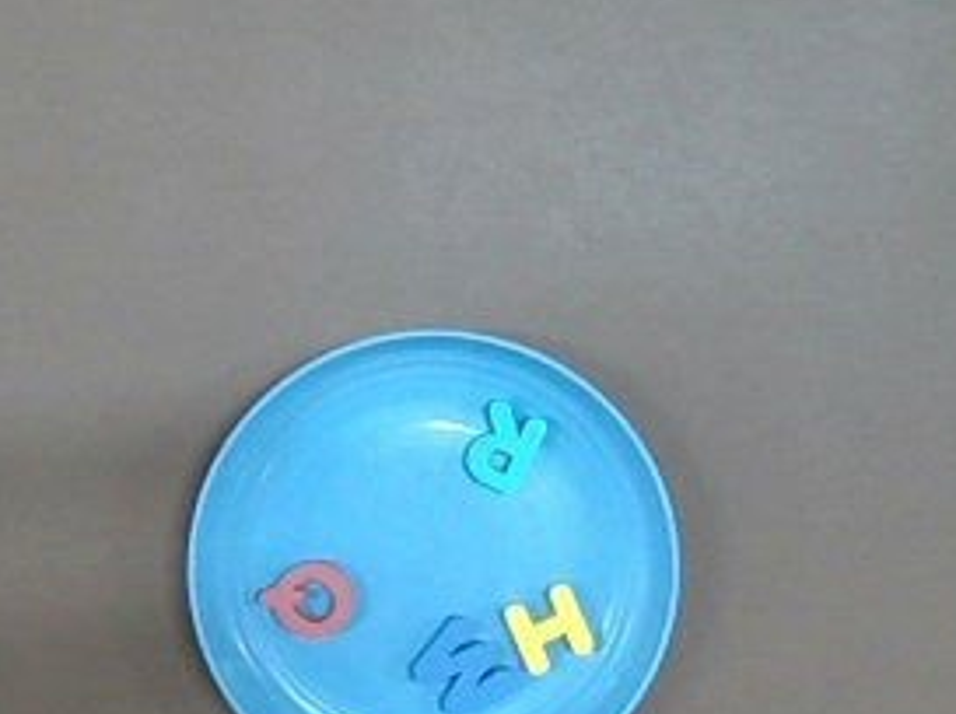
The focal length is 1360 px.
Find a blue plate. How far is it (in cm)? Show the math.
Pixel: (435, 544)
Edges: (190, 570), (677, 570)
Span in the image = 677 - 190 = 487 px
Physical span: about 19.6 cm
Distance from the camera = focal length * physical span / span in the image = 1360 * 19.6 / 487 = 54.7 cm
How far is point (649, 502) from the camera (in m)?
0.544
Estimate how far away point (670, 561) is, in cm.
54.0
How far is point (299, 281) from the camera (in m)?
0.558
